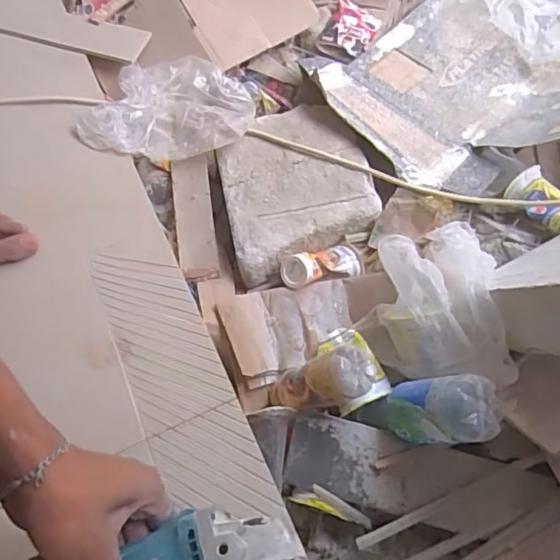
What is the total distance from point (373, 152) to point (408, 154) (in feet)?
0.243

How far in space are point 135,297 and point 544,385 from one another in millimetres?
459

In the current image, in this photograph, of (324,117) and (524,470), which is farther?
(324,117)

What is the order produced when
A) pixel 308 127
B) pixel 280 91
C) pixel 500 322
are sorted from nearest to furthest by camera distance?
pixel 500 322, pixel 308 127, pixel 280 91

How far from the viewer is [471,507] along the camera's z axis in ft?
1.873

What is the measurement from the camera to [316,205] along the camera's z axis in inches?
27.34

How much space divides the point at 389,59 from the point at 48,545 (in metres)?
0.809

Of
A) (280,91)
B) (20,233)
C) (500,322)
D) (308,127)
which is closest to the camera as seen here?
(500,322)

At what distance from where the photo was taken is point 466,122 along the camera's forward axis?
803 mm

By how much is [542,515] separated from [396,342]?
0.688ft

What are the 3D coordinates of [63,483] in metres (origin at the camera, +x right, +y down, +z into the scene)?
(-0.145, 0.134, 0.369)

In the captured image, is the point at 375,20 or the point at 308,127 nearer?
the point at 308,127

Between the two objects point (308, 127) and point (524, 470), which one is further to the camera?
point (308, 127)

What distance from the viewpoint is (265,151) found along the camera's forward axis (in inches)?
29.21

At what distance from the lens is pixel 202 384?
592 millimetres

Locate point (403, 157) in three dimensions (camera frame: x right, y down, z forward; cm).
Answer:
(17.7, -17.8, 75.7)

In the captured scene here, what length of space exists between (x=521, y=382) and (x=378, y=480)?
0.600ft

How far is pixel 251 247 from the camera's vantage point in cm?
67.7

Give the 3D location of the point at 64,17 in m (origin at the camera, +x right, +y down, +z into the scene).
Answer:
(-0.364, -0.444, 0.848)

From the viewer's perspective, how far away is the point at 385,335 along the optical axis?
0.642 metres

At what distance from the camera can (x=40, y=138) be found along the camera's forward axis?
0.752m

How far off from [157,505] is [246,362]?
22.8 centimetres

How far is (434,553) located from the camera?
570mm
